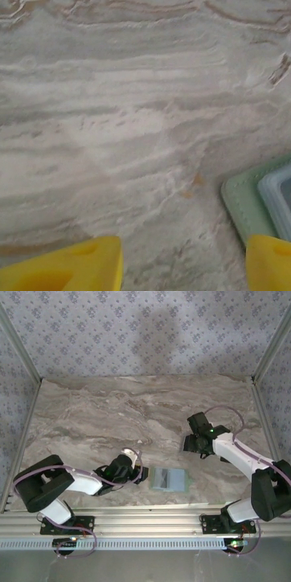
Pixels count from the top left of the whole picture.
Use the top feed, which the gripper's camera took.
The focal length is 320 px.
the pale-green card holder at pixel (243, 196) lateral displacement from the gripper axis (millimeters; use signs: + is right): 22
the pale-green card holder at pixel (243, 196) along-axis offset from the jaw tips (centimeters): 2.8
